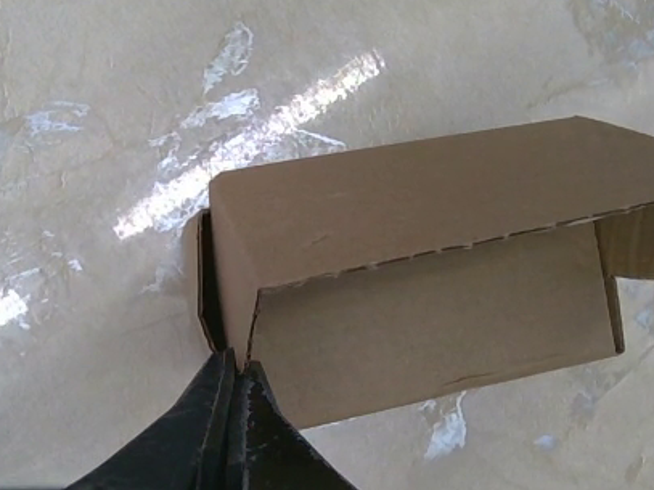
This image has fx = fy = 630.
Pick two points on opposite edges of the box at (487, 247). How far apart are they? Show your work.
Actual size ≈ 6.6 cm
Opposite edges: (469, 133), (508, 377)
Size in the image = √((508 − 469)² + (377 − 133)²) = 247 px
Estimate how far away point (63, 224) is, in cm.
24.6
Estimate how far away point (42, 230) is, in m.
0.245
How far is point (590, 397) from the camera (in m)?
0.287
